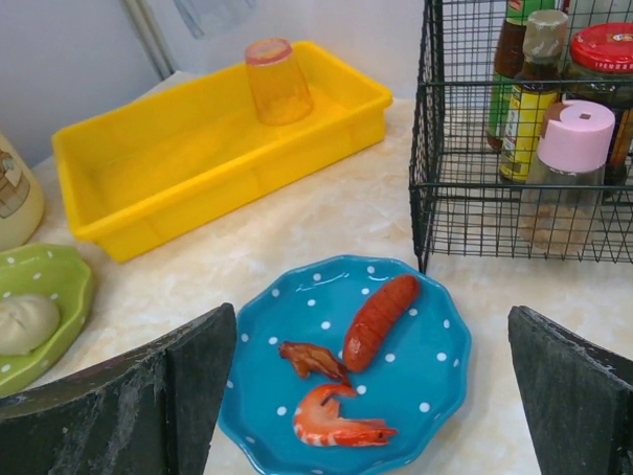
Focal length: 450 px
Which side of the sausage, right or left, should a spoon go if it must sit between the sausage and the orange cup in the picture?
left
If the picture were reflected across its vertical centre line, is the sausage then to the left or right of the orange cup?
left
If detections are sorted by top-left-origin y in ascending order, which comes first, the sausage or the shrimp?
the sausage
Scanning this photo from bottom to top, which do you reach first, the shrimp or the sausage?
the shrimp
